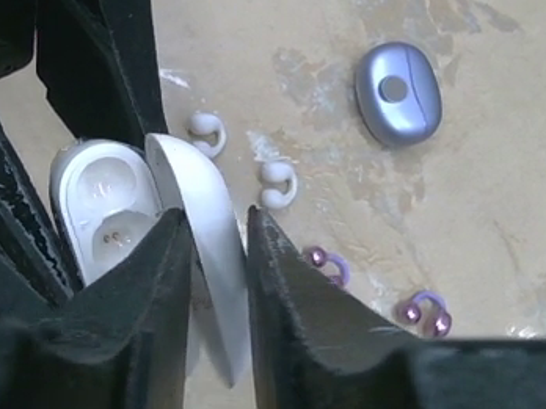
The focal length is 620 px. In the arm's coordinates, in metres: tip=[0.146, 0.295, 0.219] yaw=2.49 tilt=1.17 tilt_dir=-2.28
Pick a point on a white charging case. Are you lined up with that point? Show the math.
White charging case: at (112, 193)
Going straight down, the gripper lands at: (218, 221)
Offset right in the picture ~ -0.025 m
Offset up in the picture ~ 0.007 m
Picture right, in the arm's axes = (cos(yaw), sin(yaw)) = (cos(2.49), sin(2.49)) = (-0.795, 0.606)
Picture up, in the arm's axes = (-sin(yaw), cos(yaw)) = (-0.606, -0.795)
Move = offset right * picture right + offset up * picture up = -0.025 * (-0.795, 0.606) + 0.007 * (-0.606, -0.795) = (0.016, -0.021) m
Target = tip + move = (0.146, 0.295) + (0.016, -0.021) = (0.162, 0.274) m
Distance to move = sqrt(0.016**2 + (-0.021)**2) = 0.026 m
Lined up (within 0.02 m)? 0.026 >= 0.02, so no
